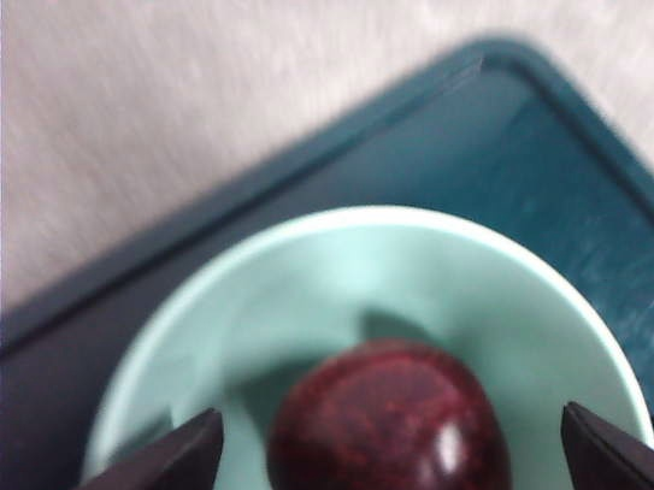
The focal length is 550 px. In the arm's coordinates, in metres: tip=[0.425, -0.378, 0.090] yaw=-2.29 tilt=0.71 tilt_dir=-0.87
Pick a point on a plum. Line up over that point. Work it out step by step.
Plum: at (393, 459)
Where the gripper would land: (399, 421)
Error right in the image: about -0.002 m
Error up in the image: about -0.008 m
Image right, in the arm's axes = (cos(yaw), sin(yaw)) = (cos(-2.29), sin(-2.29)) = (-0.659, -0.752)
Image up, in the arm's axes = (-sin(yaw), cos(yaw)) = (0.752, -0.659)
Move = error right * image right + error up * image up = -0.002 * (-0.659, -0.752) + (-0.008) * (0.752, -0.659) = (-0.005, 0.007) m
New position = tip + move = (0.425, -0.378) + (-0.005, 0.007) = (0.420, -0.371) m
Distance to move = sqrt((-0.005)^2 + 0.007^2) = 0.009 m
Lined up already (within 0.02 m)? 0.009 < 0.02, so yes
